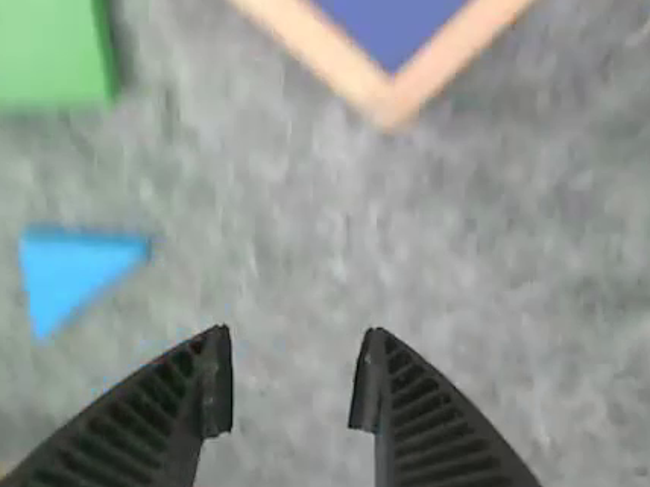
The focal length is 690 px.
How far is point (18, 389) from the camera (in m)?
0.226
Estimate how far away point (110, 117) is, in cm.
17.9
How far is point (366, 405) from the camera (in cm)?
11.5
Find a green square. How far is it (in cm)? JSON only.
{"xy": [25, 18], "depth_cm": 15.8}
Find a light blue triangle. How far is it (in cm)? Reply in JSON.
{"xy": [69, 266], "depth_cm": 19.0}
